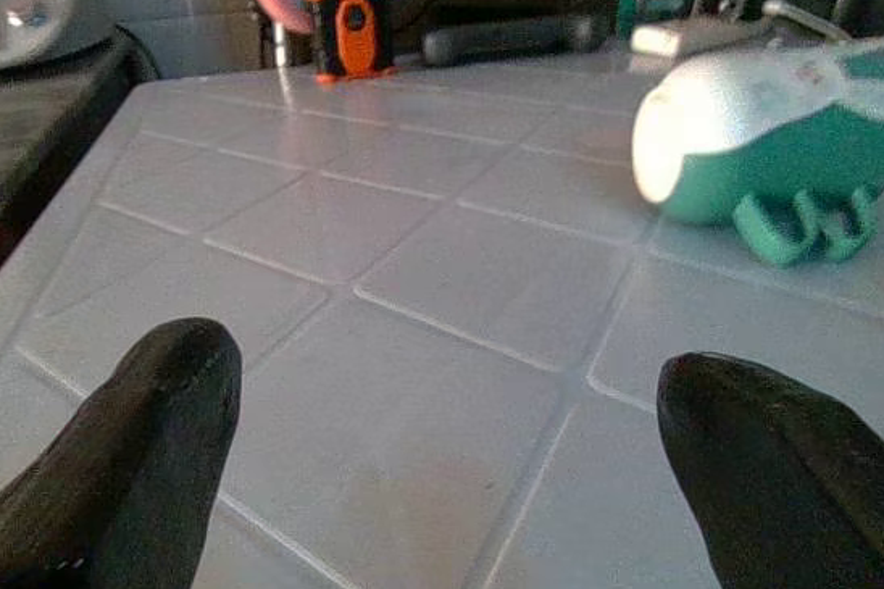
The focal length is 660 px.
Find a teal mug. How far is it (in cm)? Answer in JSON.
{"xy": [778, 146], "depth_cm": 27.8}
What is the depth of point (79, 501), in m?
0.06
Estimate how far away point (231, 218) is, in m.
0.36
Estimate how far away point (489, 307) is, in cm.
27.0
